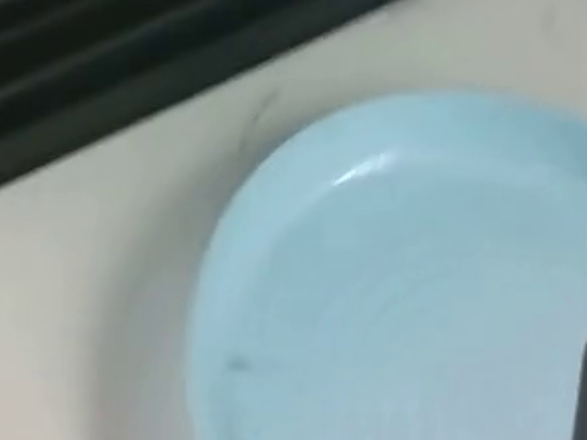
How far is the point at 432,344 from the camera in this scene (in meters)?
0.34

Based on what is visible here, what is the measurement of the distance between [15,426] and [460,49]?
0.635 feet

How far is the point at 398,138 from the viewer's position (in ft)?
1.21

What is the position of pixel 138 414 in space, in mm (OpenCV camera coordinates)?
(-40, 50, 314)

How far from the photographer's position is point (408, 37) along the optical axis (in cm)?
40.3

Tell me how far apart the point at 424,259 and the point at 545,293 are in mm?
37

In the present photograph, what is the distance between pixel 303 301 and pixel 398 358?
0.098 ft

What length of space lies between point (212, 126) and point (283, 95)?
0.087ft

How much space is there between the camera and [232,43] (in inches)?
14.45

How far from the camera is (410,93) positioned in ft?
1.21

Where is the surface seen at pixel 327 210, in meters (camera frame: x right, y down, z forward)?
(0.010, -0.003, 0.356)

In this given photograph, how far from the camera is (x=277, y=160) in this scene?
0.35 meters

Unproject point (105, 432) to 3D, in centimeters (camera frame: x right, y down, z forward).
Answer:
(-4.7, 5.4, 30.9)

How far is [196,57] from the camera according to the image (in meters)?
0.36

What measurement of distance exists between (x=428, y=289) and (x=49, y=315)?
0.11 m

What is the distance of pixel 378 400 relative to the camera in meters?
0.33

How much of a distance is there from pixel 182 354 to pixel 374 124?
0.09m

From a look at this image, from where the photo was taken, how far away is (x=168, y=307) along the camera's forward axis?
1.086 feet
